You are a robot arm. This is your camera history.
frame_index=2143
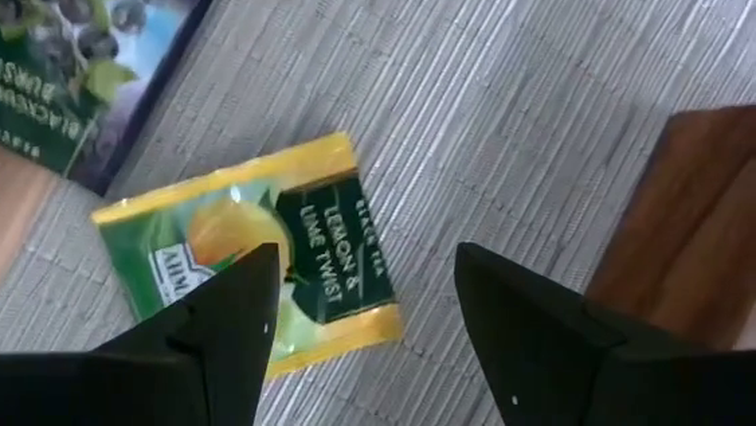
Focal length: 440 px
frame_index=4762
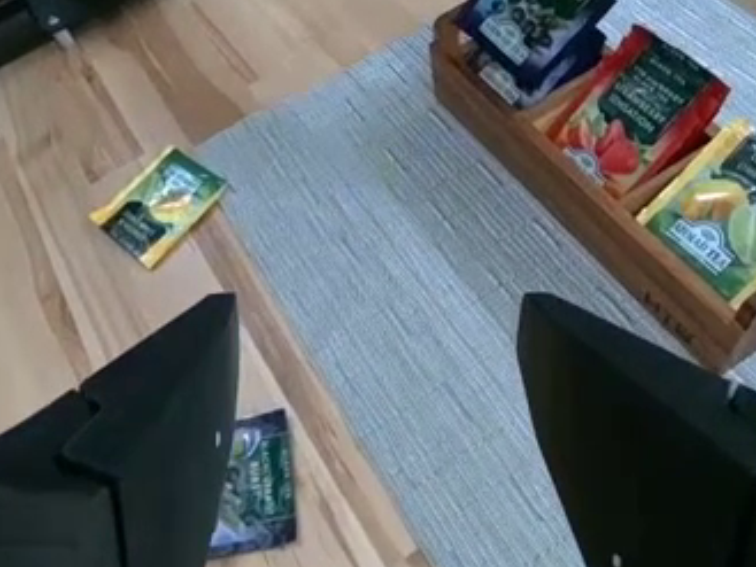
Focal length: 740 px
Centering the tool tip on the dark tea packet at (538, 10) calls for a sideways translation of 11.2 centimeters to the right.
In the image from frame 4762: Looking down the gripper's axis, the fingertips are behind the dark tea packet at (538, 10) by 32.8 centimeters.
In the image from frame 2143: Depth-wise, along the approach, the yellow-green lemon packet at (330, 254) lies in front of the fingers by 2.2 centimeters.
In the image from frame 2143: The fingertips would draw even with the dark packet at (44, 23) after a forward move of 3.0 centimeters.
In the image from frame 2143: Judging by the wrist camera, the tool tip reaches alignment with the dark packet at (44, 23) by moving up.
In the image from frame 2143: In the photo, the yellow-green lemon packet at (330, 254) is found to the left of the gripper.
